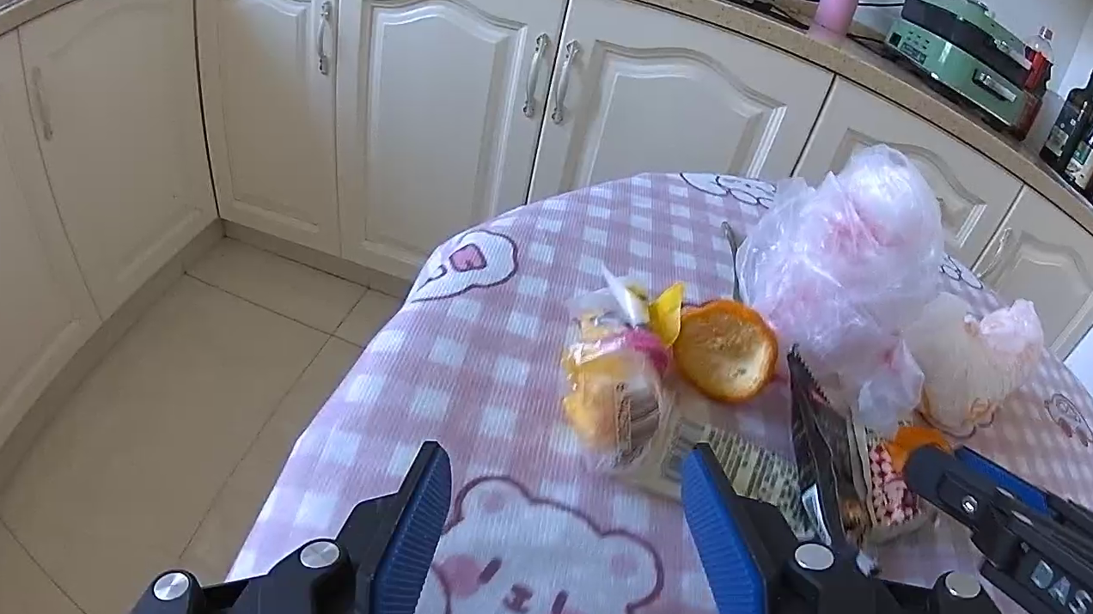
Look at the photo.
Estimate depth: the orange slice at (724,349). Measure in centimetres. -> 20.1
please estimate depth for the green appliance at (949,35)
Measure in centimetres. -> 66.0
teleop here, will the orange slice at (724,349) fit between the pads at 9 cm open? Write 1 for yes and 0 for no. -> 1
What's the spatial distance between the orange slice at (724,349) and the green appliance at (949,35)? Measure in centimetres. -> 93.6
